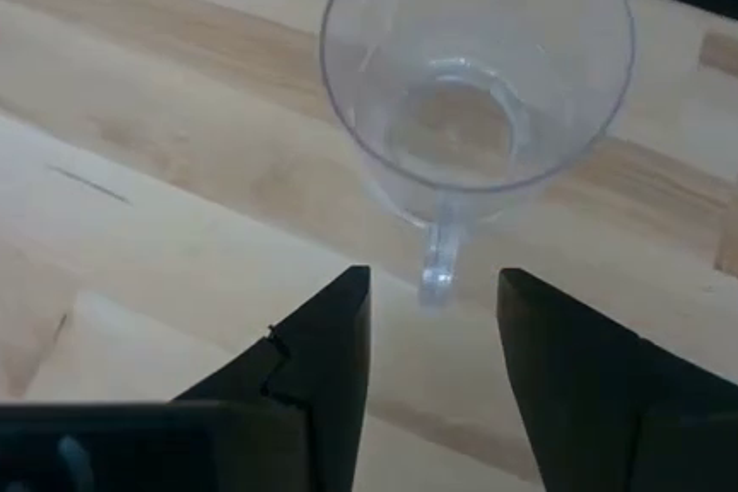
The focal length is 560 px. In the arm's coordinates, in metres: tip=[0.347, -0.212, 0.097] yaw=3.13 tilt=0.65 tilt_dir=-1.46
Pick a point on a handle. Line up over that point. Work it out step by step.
Handle: at (436, 265)
Where the gripper would land: (440, 321)
Error right in the picture ~ -0.001 m
Error up in the picture ~ 0.020 m
Picture right, in the arm's axes = (cos(yaw), sin(yaw)) = (cos(3.13), sin(3.13)) = (-1.000, 0.012)
Picture up, in the arm's axes = (-sin(yaw), cos(yaw)) = (-0.012, -1.000)
Move = error right * picture right + error up * picture up = -0.001 * (-1.000, 0.012) + 0.020 * (-0.012, -1.000) = (0.001, -0.020) m
New position = tip + move = (0.347, -0.212) + (0.001, -0.020) = (0.348, -0.232) m
Length of the move = sqrt(0.001**2 + (-0.020)**2) = 0.02002 m
Lined up before moving (within 0.02 m)? 0.02002 >= 0.02, so no
